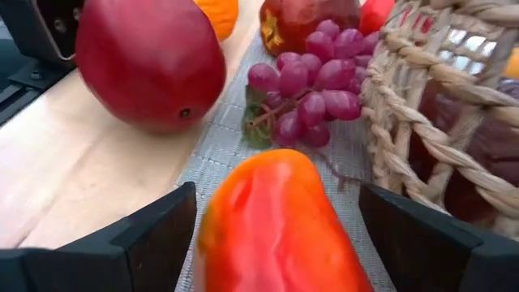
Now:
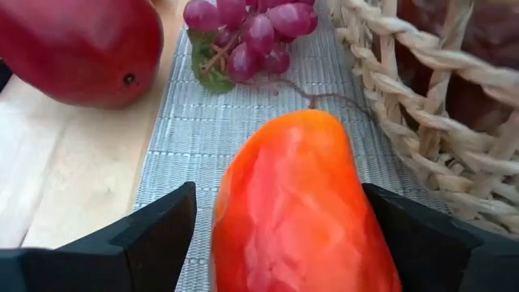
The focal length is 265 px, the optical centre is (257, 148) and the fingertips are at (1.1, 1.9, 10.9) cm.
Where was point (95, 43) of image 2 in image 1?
[170, 76]
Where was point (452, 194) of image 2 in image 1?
out of view
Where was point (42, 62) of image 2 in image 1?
[119, 77]
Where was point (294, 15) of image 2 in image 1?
[346, 102]
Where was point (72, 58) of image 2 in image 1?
[147, 83]
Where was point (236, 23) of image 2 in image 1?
[290, 93]
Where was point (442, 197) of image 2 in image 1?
out of view
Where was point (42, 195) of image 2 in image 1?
[56, 199]
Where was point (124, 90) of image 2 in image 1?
[175, 121]
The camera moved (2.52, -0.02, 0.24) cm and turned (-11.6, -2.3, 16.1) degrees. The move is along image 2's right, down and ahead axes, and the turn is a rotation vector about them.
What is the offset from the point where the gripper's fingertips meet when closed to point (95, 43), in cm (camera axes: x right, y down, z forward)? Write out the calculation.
In image 1: (170, 76)
Lens distortion: small
Without the rotation = (170, 76) rotated by (11.6, 2.3, -16.1) degrees = (151, 45)
Disparity in x = 151 - 95 = 56 px
Pixels from centre = 151 - 257 = -106 px
Depth = (focal length * move right - pixels from centre * move ahead) / disparity = (265 * 2.52 - (-106) * 0.24) / 56 = (667.8 - (-25.44)) / 56 = 693.24 / 56 = 12.4 cm
Right of the camera = (x - centre x) * depth / focal length = (95 - 257) * 12.4 / 265 = -7.6 cm
Down from the camera = (y - centre y) * depth / focal length = (43 - 148) * 12.4 / 265 = -4.9 cm
Offset = (right, down, depth) - fingertips = (-7.6, -4.9, 12.4) - (1.1, 1.9, 10.9) = (-8.7, -6.8, 1.5) cm
Between the fingers? no
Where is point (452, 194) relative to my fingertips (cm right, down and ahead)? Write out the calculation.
In image 1: out of view, so can't triangulate
Depth by eye: about 10.3 cm
Right of the camera = (x - centre x) * depth / focal length = (452 - 257) * 10.3 / 265 = 7.6 cm
Down from the camera = (y - centre y) * depth / focal length = (194 - 148) * 10.3 / 265 = 1.8 cm
Offset = (right, down, depth) - fingertips = (7.6, 1.8, 10.3) - (1.1, 1.9, 10.9) = (6.5, -0.1, -0.6) cm
Between the fingers? no
